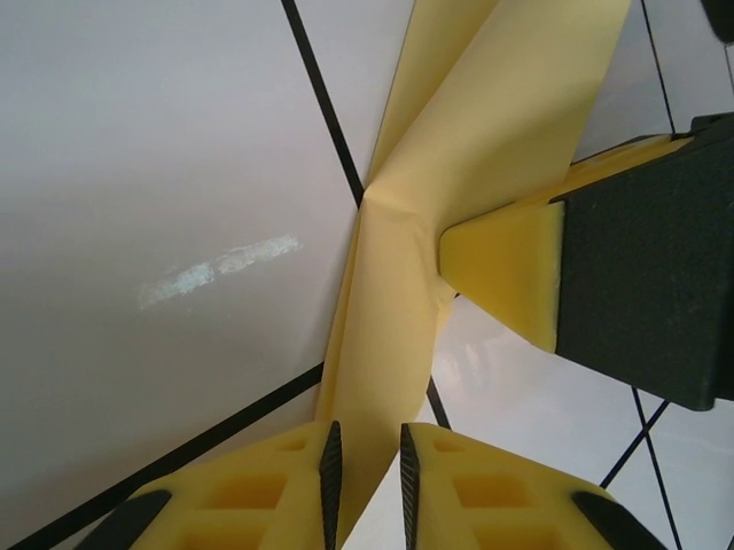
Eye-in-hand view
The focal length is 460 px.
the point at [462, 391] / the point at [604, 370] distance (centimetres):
4
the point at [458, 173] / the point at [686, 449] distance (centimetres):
19
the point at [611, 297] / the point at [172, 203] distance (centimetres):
10
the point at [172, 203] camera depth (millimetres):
94
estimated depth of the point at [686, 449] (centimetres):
22
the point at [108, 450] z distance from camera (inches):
3
